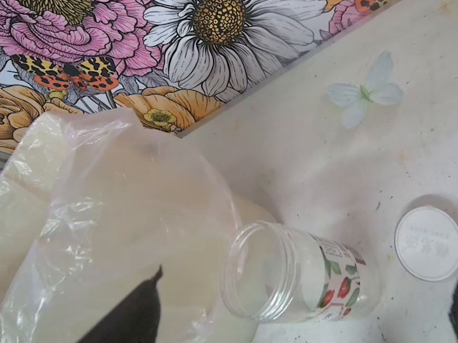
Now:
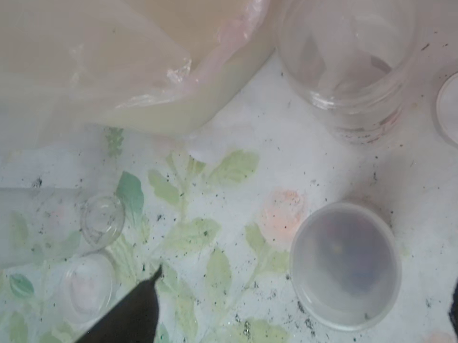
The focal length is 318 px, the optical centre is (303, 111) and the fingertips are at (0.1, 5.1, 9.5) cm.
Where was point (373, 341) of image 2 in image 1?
out of view
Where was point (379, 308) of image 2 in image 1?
out of view
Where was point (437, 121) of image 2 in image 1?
[404, 266]
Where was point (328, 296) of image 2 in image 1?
out of view
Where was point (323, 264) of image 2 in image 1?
out of view
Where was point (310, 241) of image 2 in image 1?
out of view
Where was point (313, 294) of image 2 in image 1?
out of view
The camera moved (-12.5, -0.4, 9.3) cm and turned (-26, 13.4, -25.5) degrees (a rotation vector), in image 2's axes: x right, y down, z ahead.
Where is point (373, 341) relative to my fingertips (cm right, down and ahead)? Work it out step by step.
Same point in image 1: out of view, so can't triangulate
Depth ≈ 24.9 cm
Right of the camera ≈ 5.5 cm
Down from the camera ≈ 16.8 cm
From the fingertips = (right, down, depth) − fingertips = (5.5, 16.8, 24.9) − (0.1, 5.1, 9.5) = (5.4, 11.7, 15.4) cm
Between the fingers? no
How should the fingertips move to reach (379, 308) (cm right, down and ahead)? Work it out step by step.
Same point in image 1: out of view, so can't triangulate
Depth ≈ 15.0 cm
Right of the camera ≈ 3.6 cm
Down from the camera ≈ 8.7 cm
From the fingertips = (right, down, depth) − fingertips = (3.6, 8.7, 15.0) − (0.1, 5.1, 9.5) = (3.5, 3.6, 5.5) cm
Between the fingers? no
